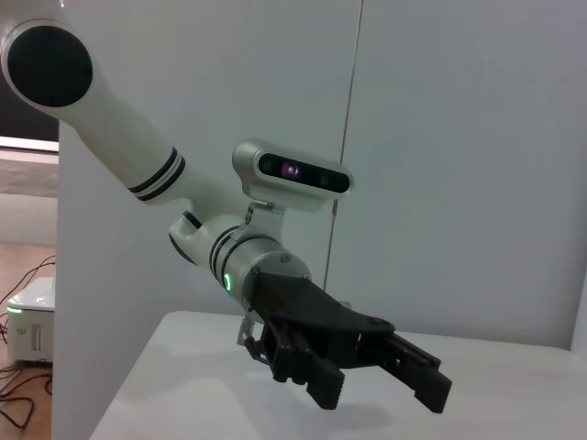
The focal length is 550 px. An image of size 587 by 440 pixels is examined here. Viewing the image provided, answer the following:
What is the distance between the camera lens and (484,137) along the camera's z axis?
754 millimetres

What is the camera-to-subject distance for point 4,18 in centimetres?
39.7

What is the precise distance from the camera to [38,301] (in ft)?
6.26

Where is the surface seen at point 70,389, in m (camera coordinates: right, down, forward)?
(-0.332, 0.243, 0.814)

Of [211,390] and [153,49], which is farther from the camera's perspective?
[153,49]

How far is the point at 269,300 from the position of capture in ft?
1.31

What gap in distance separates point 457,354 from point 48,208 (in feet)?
12.06

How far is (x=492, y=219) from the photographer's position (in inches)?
30.82

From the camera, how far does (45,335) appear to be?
1894mm

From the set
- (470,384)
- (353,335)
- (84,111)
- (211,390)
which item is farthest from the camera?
(470,384)

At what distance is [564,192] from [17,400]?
164.8 centimetres

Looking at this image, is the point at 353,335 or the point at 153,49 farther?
the point at 153,49

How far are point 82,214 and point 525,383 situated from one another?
609 millimetres

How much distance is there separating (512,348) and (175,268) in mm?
488

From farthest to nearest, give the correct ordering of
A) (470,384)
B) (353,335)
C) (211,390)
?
(470,384) → (211,390) → (353,335)

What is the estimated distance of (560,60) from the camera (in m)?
0.74

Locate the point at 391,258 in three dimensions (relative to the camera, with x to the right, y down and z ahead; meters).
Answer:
(0.131, 0.053, 0.789)

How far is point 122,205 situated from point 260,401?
34.9 cm

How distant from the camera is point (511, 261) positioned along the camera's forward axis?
31.47 inches

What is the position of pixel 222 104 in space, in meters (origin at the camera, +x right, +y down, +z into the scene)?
(-0.100, -0.154, 0.728)

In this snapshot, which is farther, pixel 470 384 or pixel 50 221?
pixel 50 221

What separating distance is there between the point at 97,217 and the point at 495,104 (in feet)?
1.82

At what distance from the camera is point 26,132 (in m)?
4.71
